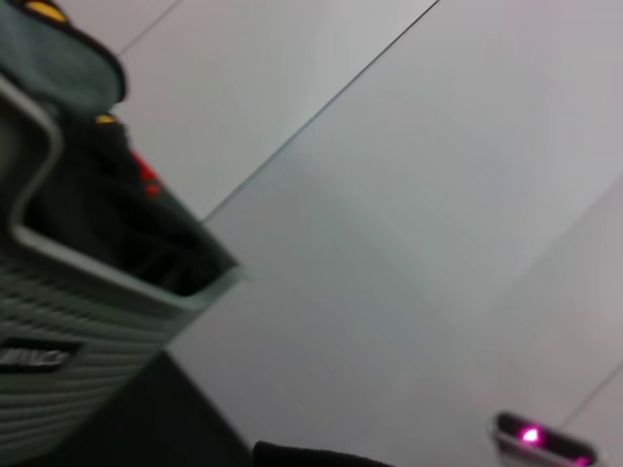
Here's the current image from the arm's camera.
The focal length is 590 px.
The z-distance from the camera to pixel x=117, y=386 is 0.42 meters.
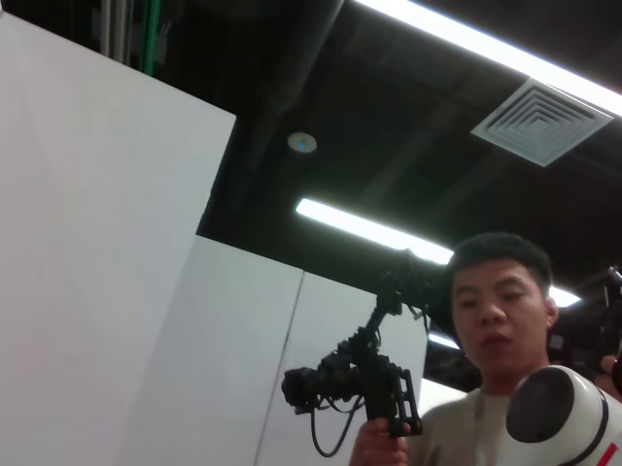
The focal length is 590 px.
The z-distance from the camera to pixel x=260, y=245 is 4.64 meters.
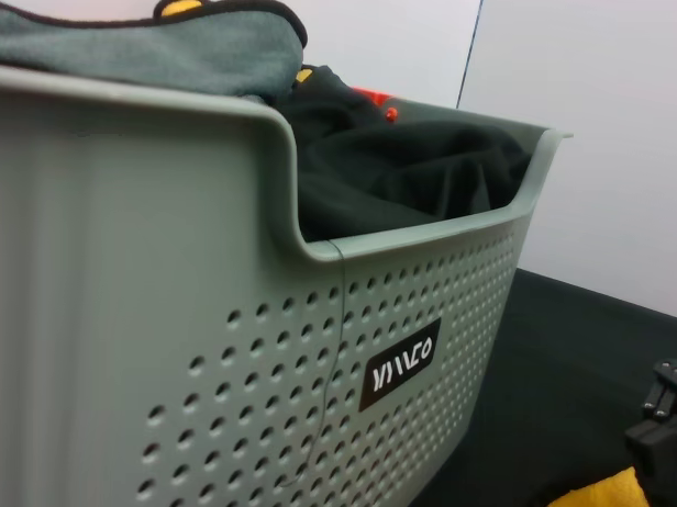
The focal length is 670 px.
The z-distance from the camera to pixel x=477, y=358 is 0.37 meters.
